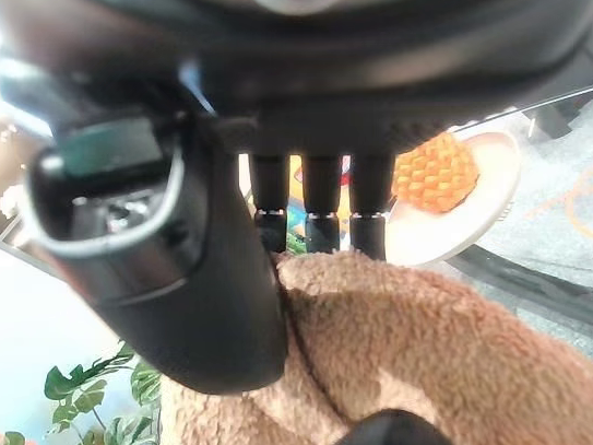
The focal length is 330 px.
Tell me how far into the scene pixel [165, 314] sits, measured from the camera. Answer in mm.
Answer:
Looks like 61 millimeters.
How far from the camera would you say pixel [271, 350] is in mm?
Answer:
The camera is 79 millimeters from pixel [271, 350].
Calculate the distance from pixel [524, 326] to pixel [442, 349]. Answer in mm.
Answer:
Best guess: 23 millimeters.
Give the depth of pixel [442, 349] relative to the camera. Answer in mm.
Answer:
Depth: 79 millimeters.
